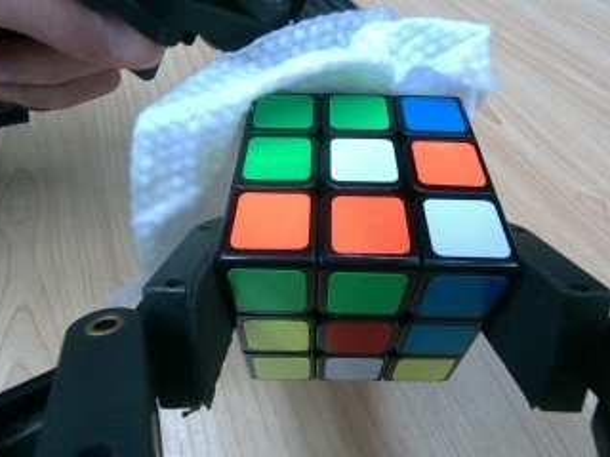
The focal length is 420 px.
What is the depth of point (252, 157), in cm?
8.4
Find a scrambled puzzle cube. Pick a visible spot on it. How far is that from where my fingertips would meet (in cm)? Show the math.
Where the fingertips would meet: at (346, 252), depth ≈ 11.2 cm
Scrambled puzzle cube: at (363, 218), depth ≈ 7.2 cm
Forward = object depth - fingertip depth = 7.2 - 11.2 = -4.0 cm
Right of the fingertips ≈ 0.0 cm
Down from the fingertips ≈ -0.8 cm
Straight-line distance = √(forward² + right² + down²) = √((-4.0)² + 0.0² + (-0.8)²) = 4.1 cm
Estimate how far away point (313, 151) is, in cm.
8.4
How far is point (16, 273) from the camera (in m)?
0.20
